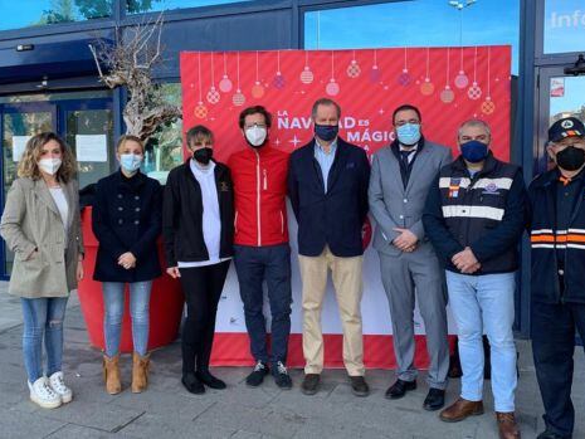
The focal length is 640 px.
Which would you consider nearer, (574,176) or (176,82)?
(574,176)

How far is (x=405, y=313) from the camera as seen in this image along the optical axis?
4.05 m

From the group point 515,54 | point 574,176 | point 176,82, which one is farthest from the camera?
point 176,82

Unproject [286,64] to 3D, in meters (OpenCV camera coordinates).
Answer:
(-0.05, -1.11, 4.57)

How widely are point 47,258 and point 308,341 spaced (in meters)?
1.73

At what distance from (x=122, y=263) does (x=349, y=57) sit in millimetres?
2125

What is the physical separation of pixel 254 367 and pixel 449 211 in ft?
5.84

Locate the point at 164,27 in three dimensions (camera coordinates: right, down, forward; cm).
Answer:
(-132, -198, 650)

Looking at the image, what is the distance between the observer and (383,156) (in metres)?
3.99

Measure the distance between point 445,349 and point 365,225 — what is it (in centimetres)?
100

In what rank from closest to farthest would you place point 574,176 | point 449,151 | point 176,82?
1. point 574,176
2. point 449,151
3. point 176,82

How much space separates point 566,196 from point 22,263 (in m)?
3.06

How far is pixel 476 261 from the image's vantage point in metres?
3.42

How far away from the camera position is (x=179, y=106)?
616 cm

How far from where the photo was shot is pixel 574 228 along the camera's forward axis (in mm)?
3177

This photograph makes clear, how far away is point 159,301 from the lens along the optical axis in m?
4.94

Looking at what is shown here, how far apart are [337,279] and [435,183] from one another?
91 centimetres

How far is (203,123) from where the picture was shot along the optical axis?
15.2 feet

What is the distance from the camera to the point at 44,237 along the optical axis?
380 cm

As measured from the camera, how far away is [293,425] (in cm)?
360

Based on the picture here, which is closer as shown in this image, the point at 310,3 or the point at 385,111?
the point at 385,111

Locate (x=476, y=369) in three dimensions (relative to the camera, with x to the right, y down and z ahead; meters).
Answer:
(1.04, 0.85, 3.63)
